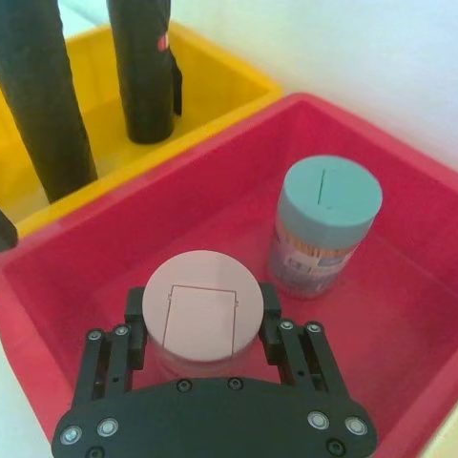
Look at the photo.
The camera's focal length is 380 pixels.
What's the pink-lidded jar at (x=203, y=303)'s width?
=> 4.9 cm
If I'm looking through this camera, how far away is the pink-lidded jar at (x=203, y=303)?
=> 15.3 cm
